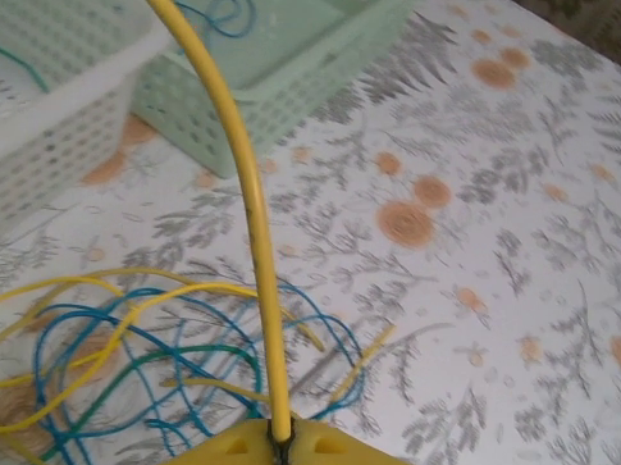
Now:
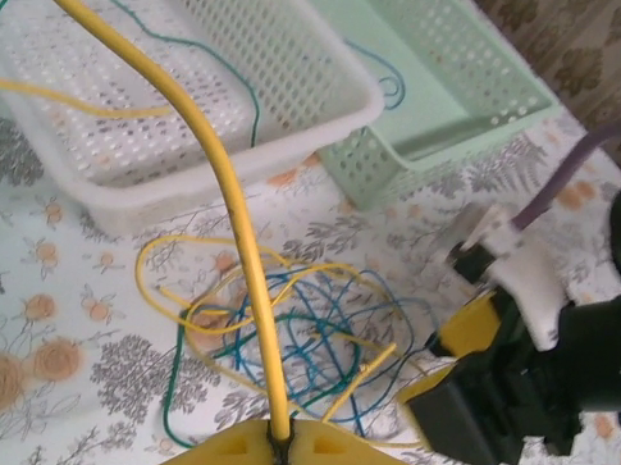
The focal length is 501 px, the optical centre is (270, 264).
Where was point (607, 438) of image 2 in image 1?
out of view
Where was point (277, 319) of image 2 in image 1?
[129, 369]
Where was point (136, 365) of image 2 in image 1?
out of view
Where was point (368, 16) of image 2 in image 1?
out of view
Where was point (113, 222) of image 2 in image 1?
out of view
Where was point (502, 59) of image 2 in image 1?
out of view
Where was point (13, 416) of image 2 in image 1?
out of view
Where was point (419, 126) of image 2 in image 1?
[282, 46]
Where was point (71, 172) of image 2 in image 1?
out of view
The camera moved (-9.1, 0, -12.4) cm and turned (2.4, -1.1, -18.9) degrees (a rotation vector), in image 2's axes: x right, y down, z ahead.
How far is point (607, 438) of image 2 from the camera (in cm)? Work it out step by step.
Match in image 1: out of view, so can't triangulate
Estimated depth ~ 42.9 cm
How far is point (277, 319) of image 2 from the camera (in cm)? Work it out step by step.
Match in image 1: (129, 369)
Lens distortion: small
Corrected for the turn = (129, 369) rotated by (-2.4, 1.1, 18.9) degrees = (108, 340)
Disparity in x = 108 - 277 = -169 px
Pixels from centre = 108 - 270 = -162 px
Depth = (focal length * move right - pixels from centre * move ahead) / disparity = (501 * (-9.1) - (-162) * (-12.4)) / (-169) = (-4559.1 - 2008.8) / (-169) = -6567.9 / (-169) = 38.9 cm
